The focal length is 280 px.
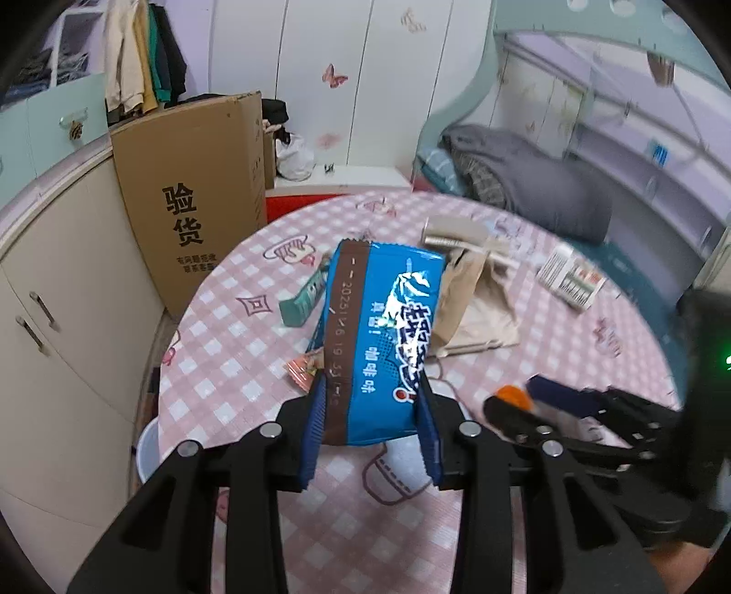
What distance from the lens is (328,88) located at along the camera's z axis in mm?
1070

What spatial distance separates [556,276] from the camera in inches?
10.74

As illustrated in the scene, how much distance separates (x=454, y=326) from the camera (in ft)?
0.569

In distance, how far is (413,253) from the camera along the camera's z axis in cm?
12.2

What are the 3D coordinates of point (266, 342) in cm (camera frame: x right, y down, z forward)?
(-7.2, 2.7, 19.1)

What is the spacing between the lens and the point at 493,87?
112.9 centimetres

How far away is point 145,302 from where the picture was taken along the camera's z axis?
812mm

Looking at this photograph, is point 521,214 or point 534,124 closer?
point 521,214

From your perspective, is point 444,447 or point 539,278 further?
point 539,278

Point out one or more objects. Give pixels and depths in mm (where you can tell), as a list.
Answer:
- pale bin (149, 453)
- pink checked table (219, 329): 193 mm
- cardboard box (197, 192): 670 mm
- blue snack packet (386, 338): 110 mm

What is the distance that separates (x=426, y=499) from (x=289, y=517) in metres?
0.076

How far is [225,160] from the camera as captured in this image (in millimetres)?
631

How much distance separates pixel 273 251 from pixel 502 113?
1.720 m

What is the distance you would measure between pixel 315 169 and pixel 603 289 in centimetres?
133.9

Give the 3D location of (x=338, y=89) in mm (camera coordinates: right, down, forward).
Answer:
(-141, -1056, 1082)

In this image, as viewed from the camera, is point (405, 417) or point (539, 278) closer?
point (405, 417)

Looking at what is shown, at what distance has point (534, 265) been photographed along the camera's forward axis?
31.2 centimetres

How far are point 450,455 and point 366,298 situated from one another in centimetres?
7.0
